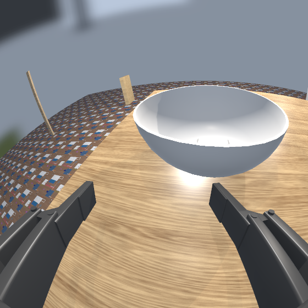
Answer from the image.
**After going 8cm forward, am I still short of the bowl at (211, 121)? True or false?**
true

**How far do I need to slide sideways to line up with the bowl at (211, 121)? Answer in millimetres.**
right 104

